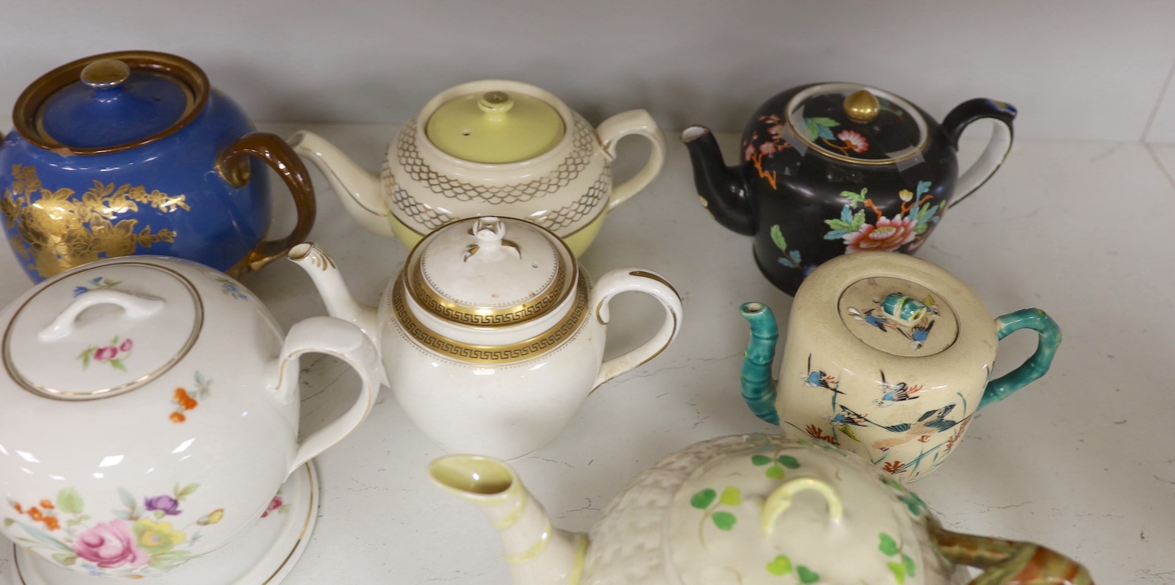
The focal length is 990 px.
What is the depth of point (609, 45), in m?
0.85
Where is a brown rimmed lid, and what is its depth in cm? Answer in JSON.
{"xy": [112, 102], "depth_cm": 65.2}
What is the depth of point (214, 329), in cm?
54.0
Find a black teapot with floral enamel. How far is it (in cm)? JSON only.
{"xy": [842, 174], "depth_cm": 66.7}
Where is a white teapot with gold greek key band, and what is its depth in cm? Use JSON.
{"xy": [494, 330], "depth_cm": 56.9}
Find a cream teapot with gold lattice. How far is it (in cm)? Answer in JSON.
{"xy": [490, 165], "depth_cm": 67.7}
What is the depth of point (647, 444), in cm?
67.1
